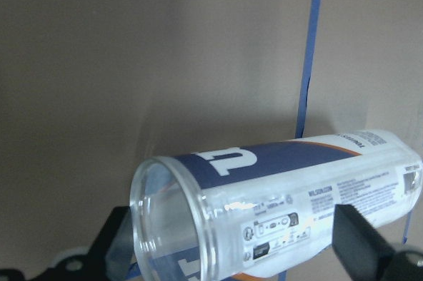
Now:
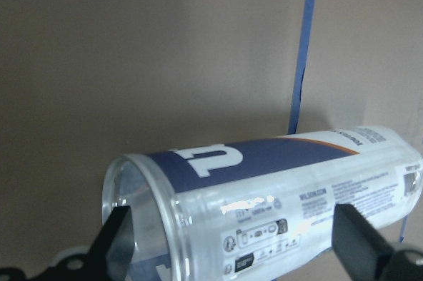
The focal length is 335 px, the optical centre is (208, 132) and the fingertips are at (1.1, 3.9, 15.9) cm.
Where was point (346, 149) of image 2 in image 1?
[350, 151]
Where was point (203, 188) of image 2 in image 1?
[224, 185]
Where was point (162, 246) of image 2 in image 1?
[184, 240]
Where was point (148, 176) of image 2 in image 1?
[177, 175]
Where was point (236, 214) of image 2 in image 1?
[253, 207]
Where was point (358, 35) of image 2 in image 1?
[359, 45]
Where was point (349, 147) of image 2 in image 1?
[351, 149]
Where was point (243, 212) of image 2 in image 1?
[259, 206]
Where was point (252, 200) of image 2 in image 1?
[267, 196]
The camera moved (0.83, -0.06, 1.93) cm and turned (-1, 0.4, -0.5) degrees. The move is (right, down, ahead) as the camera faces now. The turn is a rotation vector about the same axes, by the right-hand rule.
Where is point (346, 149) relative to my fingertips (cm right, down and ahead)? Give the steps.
Match in image 1: (350, 151)
Lens distortion: small
With the camera's turn undone = (350, 151) rotated by (1, -0.4, 0.5) degrees = (347, 146)
Shift in y = 146 - 149 = -3 px, too small to triangulate
Estimated depth ≈ 20.3 cm
Right of the camera = (x - centre x) * depth / focal length = (346 - 208) * 20.3 / 335 = 8.4 cm
Down from the camera = (y - centre y) * depth / focal length = (149 - 132) * 20.3 / 335 = 1.0 cm
From the fingertips = (right, down, depth) - fingertips = (8.4, 1.0, 20.3) - (1.1, 3.9, 15.9) = (7.3, -2.9, 4.4) cm
If I closed now, would that point be between the fingertips? no
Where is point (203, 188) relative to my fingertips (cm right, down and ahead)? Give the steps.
Match in image 1: (224, 185)
Lens distortion: small
With the camera's turn undone = (224, 185) rotated by (1, -0.4, 0.5) degrees = (221, 179)
Shift in x = 221 - 203 = 18 px
Pixels from centre = 221 - 208 = 13 px
Depth = (focal length * move right - pixels from centre * move ahead) / shift = (335 * 0.83 - 13 * 1.93) / 18 = (278.05 - 25.09) / 18 = 252.96 / 18 = 14.1 cm
Right of the camera = (x - centre x) * depth / focal length = (203 - 208) * 14.1 / 335 = -0.2 cm
Down from the camera = (y - centre y) * depth / focal length = (188 - 132) * 14.1 / 335 = 2.4 cm
From the fingertips = (right, down, depth) - fingertips = (-0.2, 2.4, 14.1) - (1.1, 3.9, 15.9) = (-1.3, -1.5, -1.8) cm
If I closed now, would that point be between the fingertips? no
